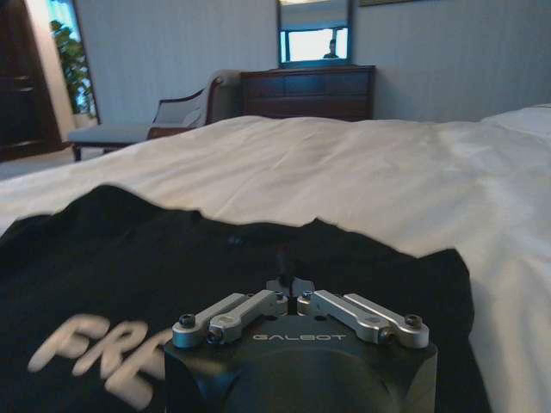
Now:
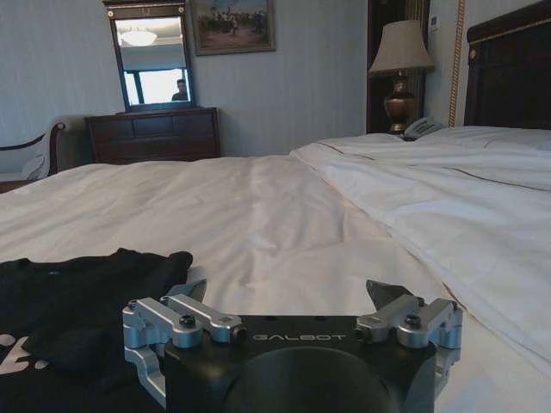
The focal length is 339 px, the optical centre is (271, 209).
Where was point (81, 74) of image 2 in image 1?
[241, 30]
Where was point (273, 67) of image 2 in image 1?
[451, 17]
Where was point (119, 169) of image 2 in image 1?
[276, 122]
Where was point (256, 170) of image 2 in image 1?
[450, 137]
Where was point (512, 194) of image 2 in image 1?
out of view
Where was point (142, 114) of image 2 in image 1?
[295, 71]
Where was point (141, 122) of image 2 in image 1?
[293, 79]
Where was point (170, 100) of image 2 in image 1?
[322, 58]
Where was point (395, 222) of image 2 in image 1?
out of view
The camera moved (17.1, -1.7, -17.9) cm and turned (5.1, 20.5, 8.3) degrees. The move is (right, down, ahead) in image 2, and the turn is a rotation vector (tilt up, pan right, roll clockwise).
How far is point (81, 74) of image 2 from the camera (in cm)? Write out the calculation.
In image 1: (241, 30)
Lens distortion: small
Corrected for the turn = (241, 30) rotated by (-5.1, -20.5, -8.3) degrees = (87, 65)
Disparity in y = 65 - 74 = -9 px, too small to triangulate
Depth by eye ≈ 329.0 cm
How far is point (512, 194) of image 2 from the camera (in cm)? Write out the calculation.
In image 1: out of view, so can't triangulate
Depth by eye ≈ 43.5 cm
